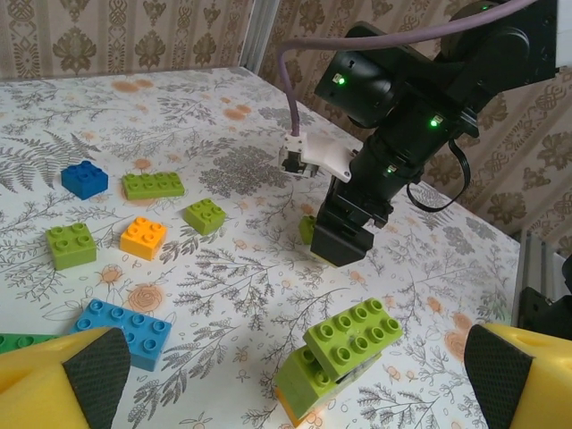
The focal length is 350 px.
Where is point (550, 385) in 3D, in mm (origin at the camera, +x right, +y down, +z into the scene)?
(49, 32, 64)

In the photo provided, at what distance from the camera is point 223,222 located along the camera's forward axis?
0.41 meters

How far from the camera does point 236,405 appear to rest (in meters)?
0.26

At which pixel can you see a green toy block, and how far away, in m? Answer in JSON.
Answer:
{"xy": [353, 335], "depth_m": 0.214}

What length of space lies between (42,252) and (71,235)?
0.03 meters

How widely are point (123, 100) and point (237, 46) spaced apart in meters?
0.41

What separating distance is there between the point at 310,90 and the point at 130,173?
562mm

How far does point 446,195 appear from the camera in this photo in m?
0.74

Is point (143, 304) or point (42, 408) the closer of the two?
point (42, 408)

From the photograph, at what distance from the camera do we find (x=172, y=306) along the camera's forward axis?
304 mm

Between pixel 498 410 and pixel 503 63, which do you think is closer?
pixel 498 410

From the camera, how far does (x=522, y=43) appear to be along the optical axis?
0.23 m

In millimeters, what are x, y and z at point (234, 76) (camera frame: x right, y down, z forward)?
(-120, -306, 765)

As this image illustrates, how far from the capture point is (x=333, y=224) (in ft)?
1.12

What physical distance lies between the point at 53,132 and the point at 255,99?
1.261 ft

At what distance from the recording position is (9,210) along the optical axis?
318mm

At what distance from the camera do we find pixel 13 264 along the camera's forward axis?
28.2 cm
